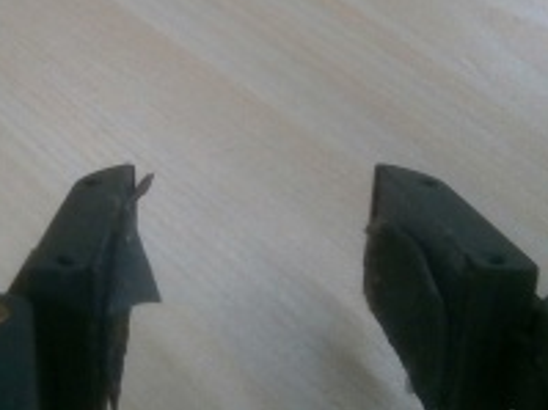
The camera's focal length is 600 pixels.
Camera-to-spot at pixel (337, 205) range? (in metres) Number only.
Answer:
0.142
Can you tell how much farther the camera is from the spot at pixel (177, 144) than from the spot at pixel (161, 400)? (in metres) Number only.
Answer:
0.027
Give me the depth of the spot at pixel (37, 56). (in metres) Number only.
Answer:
0.158
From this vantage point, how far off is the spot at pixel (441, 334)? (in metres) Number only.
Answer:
0.077
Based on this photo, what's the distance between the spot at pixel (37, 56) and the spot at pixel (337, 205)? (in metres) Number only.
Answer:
0.092
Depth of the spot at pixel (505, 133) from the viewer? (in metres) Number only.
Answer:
0.153
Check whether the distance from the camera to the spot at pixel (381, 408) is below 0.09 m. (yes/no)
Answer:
No
